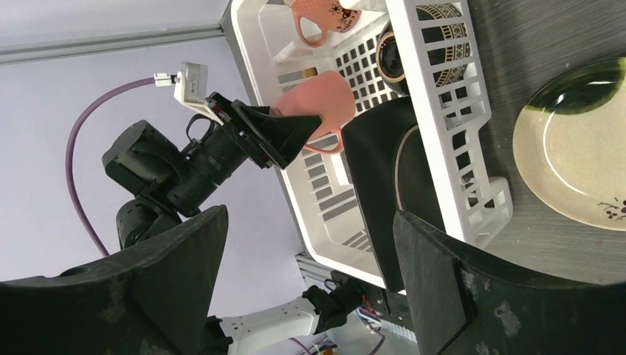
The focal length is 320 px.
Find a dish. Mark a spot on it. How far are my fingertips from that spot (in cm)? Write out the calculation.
Where the fingertips would meet: pixel (308, 215), depth ≈ 14.9 cm
Dish: pixel (570, 125), depth ≈ 30.0 cm
Forward = object depth - fingertip depth = 30.0 - 14.9 = 15.1 cm
Right of the fingertips ≈ 24.6 cm
Down from the fingertips ≈ -6.7 cm
Straight-line distance = √(forward² + right² + down²) = √(15.1² + 24.6² + (-6.7)²) = 29.6 cm
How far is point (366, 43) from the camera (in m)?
0.462
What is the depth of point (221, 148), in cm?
39.0
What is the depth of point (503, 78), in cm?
33.7
